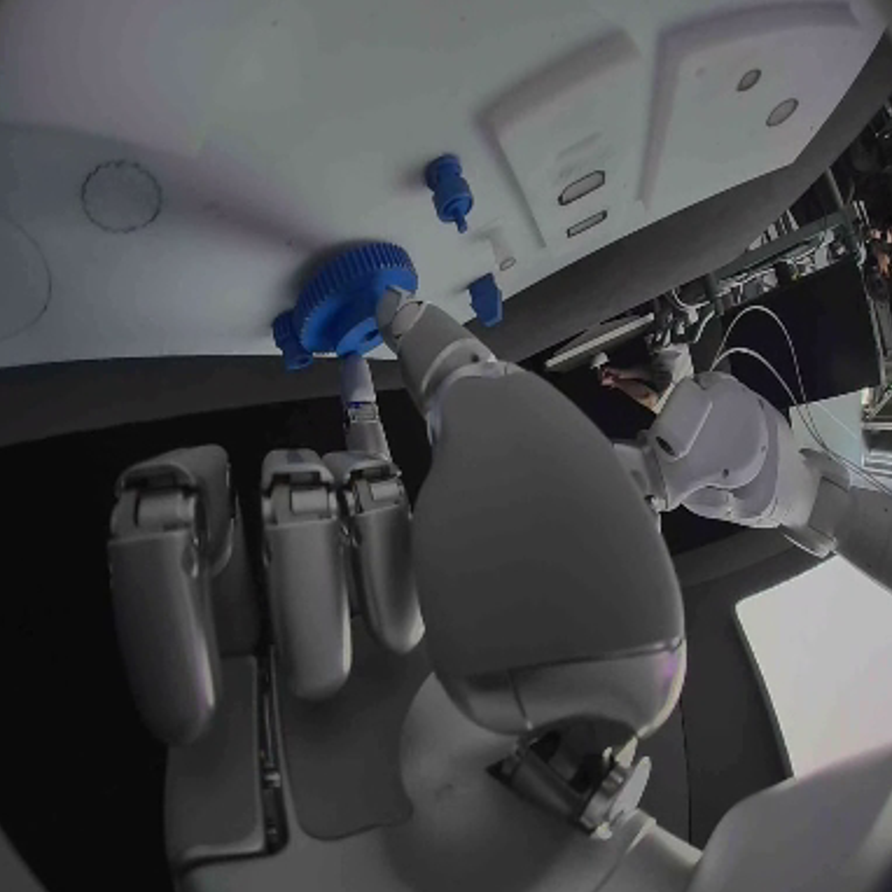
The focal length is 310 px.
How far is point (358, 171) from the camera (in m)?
0.083
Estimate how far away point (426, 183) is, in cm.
9.8
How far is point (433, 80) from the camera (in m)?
0.062
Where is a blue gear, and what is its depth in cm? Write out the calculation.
Pixel: (335, 314)
Edges: (311, 353), (398, 246)
Apparent size = √((398 - 311)² + (353 - 246)²) = 138 px
True size ≈ 5.7 cm
Distance from the camera = focal length · true size / apparent size = 310 · 5.7 / 138 = 12.8 cm
